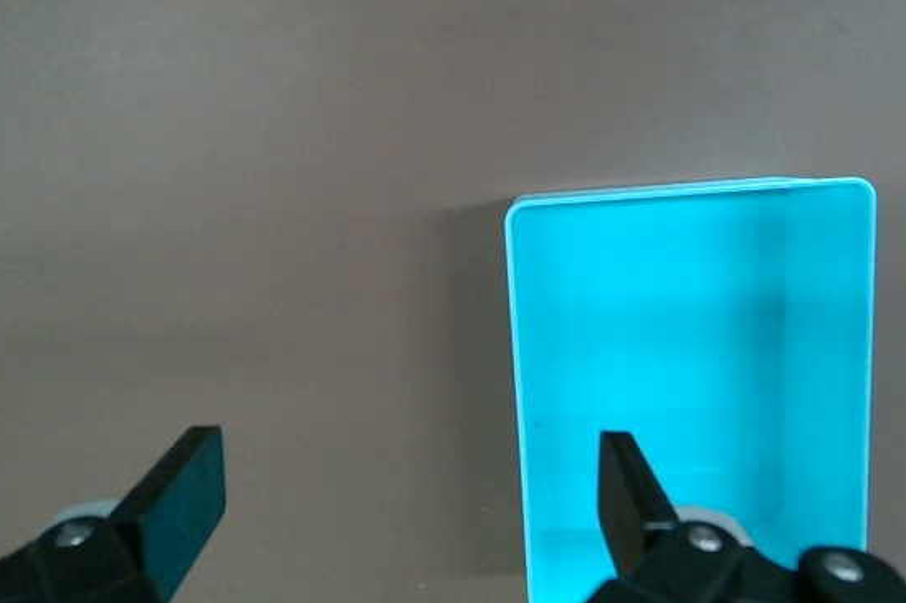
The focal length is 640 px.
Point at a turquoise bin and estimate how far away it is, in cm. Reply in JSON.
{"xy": [695, 318], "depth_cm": 52.5}
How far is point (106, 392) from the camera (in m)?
0.551
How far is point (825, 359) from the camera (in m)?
0.470
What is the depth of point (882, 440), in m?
0.537
